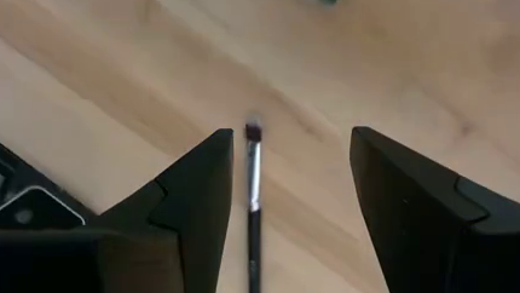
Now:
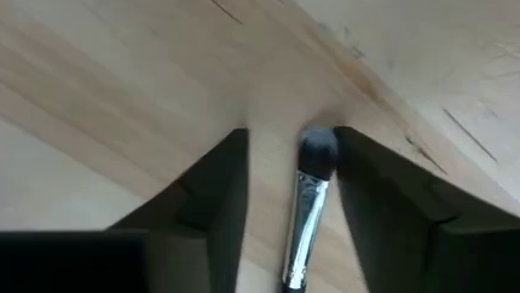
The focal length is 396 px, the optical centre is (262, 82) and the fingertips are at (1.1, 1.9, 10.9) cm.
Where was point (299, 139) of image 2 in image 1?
[244, 123]
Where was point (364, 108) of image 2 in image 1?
[271, 105]
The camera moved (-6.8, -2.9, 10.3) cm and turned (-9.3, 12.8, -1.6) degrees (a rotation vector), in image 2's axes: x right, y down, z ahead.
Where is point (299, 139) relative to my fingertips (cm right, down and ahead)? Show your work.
Same point in image 1: (244, 123)
Lens distortion: small
With the camera's turn undone = (244, 123) rotated by (9.3, -12.8, 1.6) degrees = (153, 57)
Parallax in x = 153 - 299 = -146 px
Pixels from centre = 153 - 262 = -109 px
Depth = (focal length * move right - pixels from centre * move ahead) / parallax = (396 * (-6.8) - (-109) * 10.3) / (-146) = (-2692.8 - (-1122.7)) / (-146) = -1570.1 / (-146) = 10.8 cm
Right of the camera = (x - centre x) * depth / focal length = (299 - 262) * 10.8 / 396 = 1.0 cm
Down from the camera = (y - centre y) * depth / focal length = (139 - 82) * 10.8 / 396 = 1.6 cm
Offset = (right, down, depth) - fingertips = (1.0, 1.6, 10.8) - (1.1, 1.9, 10.9) = (-0.1, -0.3, -0.1) cm
Between the fingers? yes
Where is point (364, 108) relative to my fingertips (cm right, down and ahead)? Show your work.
Same point in image 1: (271, 105)
Lens distortion: small
With the camera's turn undone = (271, 105) rotated by (9.3, -12.8, 1.6) degrees = (181, 39)
Parallax in x = 181 - 364 = -183 px
Pixels from centre = 181 - 262 = -81 px
Depth = (focal length * move right - pixels from centre * move ahead) / parallax = (396 * (-6.8) - (-81) * 10.3) / (-183) = (-2692.8 - (-834.3)) / (-183) = -1858.5 / (-183) = 10.2 cm
Right of the camera = (x - centre x) * depth / focal length = (364 - 262) * 10.2 / 396 = 2.6 cm
Down from the camera = (y - centre y) * depth / focal length = (108 - 82) * 10.2 / 396 = 0.7 cm
Offset = (right, down, depth) - fingertips = (2.6, 0.7, 10.2) - (1.1, 1.9, 10.9) = (1.5, -1.2, -0.7) cm
Between the fingers? maybe
